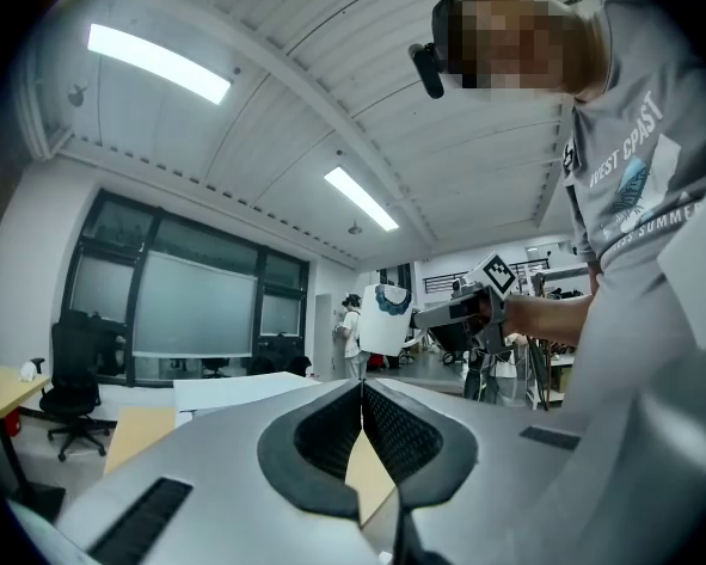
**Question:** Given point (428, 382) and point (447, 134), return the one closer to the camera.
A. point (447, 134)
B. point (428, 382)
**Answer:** A. point (447, 134)

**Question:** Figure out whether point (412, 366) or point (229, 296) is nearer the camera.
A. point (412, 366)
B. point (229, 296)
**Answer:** B. point (229, 296)

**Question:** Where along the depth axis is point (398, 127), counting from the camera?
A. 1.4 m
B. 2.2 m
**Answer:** A. 1.4 m

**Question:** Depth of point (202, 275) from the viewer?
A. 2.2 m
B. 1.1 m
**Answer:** A. 2.2 m

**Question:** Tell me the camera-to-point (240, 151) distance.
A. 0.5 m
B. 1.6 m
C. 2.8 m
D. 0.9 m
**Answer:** B. 1.6 m

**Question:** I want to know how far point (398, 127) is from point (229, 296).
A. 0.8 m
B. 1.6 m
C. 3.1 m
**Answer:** C. 3.1 m

